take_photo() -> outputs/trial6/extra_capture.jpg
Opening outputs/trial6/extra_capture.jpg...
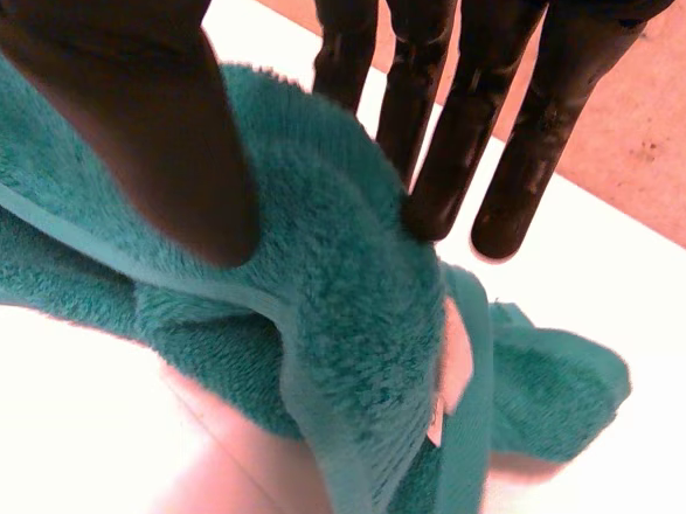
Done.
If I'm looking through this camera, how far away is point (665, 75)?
48.0 cm
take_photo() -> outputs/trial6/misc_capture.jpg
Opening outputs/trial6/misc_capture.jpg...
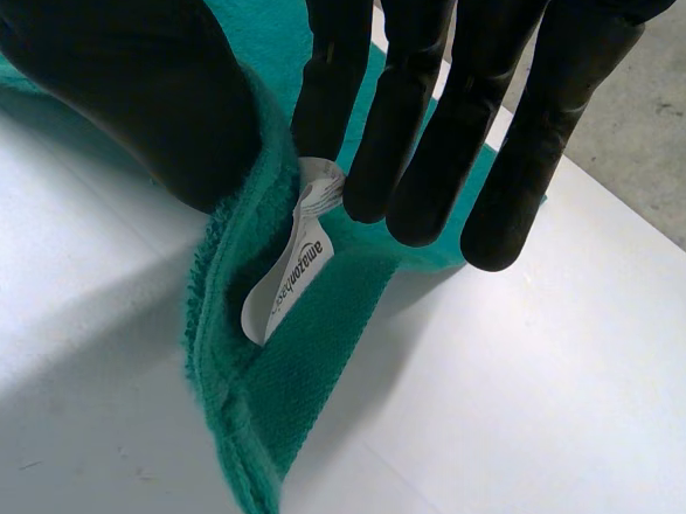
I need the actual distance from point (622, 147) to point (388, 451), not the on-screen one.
54.3 cm
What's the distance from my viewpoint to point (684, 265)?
51.0 cm
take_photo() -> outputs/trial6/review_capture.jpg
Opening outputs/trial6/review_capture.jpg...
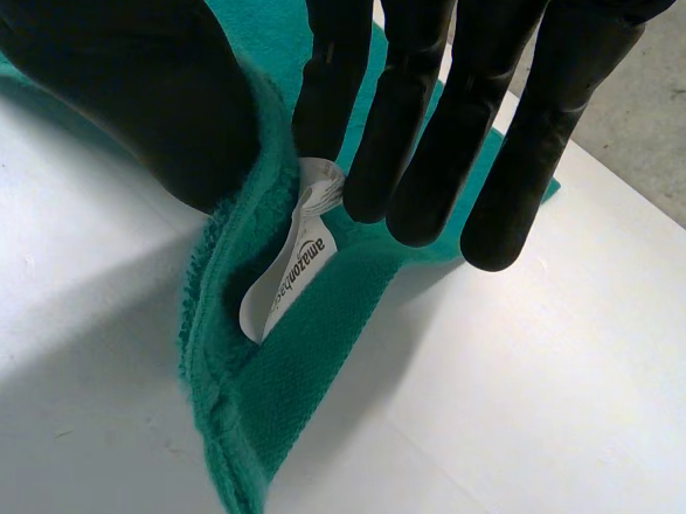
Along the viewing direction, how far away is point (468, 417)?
18.0 cm
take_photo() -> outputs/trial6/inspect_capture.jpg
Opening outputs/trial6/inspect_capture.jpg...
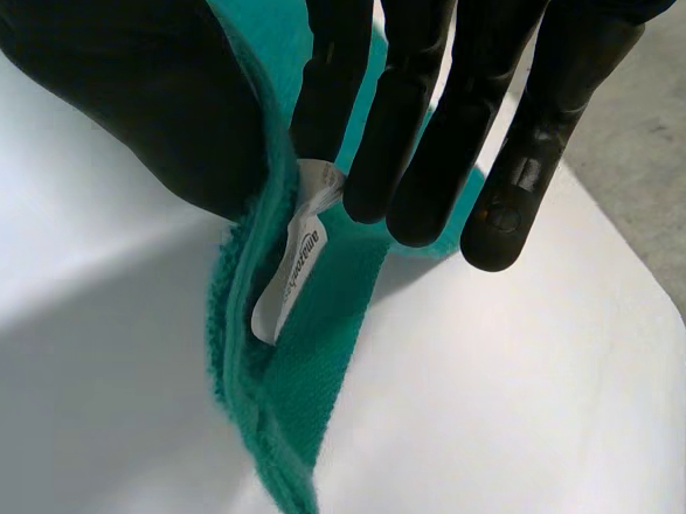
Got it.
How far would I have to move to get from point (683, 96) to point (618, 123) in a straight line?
6.8 cm
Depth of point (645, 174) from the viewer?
57.2 cm
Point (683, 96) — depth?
52.1 cm
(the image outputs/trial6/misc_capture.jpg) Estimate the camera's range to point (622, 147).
55.1 cm
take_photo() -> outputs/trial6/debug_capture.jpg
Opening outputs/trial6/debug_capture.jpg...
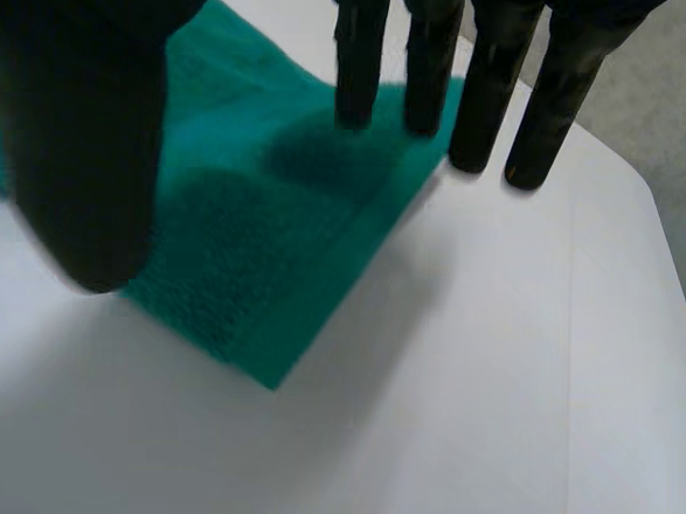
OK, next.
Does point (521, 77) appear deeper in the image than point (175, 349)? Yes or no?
yes
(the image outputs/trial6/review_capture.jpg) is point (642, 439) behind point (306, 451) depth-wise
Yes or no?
yes
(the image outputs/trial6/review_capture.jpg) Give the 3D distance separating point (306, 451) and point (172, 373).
4.8 cm
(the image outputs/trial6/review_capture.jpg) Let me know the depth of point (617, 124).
54.8 cm
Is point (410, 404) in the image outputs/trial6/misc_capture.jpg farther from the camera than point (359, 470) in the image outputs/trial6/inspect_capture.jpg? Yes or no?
no
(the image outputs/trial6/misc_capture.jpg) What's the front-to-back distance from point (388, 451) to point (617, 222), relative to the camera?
33.2 cm
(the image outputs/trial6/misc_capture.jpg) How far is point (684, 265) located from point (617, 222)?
9.8 cm
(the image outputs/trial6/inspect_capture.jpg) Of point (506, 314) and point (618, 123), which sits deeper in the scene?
point (618, 123)
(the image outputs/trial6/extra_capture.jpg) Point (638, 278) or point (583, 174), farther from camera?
point (583, 174)
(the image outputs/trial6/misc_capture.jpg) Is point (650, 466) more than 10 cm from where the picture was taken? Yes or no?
yes
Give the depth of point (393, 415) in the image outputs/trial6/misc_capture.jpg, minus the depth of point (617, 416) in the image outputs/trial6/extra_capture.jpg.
-16.1 cm
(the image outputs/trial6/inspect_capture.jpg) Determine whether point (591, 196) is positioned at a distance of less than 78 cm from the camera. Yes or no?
yes
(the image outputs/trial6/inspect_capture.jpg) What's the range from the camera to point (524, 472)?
27.6 cm
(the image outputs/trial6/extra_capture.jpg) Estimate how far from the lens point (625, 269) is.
45.9 cm
